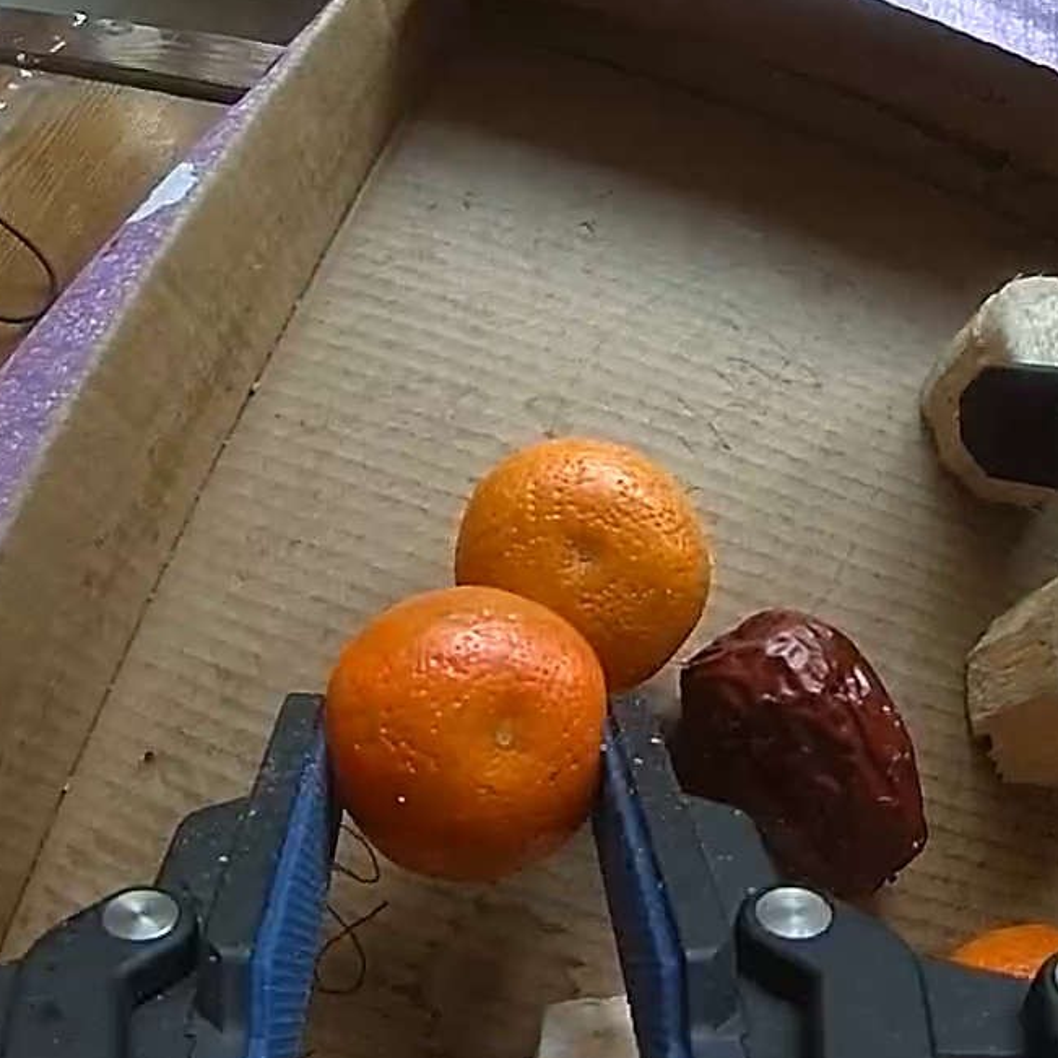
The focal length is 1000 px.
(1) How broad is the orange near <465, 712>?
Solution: 3.1 centimetres
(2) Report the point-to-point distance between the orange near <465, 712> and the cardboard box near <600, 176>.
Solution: 12.4 centimetres
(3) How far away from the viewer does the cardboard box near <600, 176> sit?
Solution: 19.2 centimetres
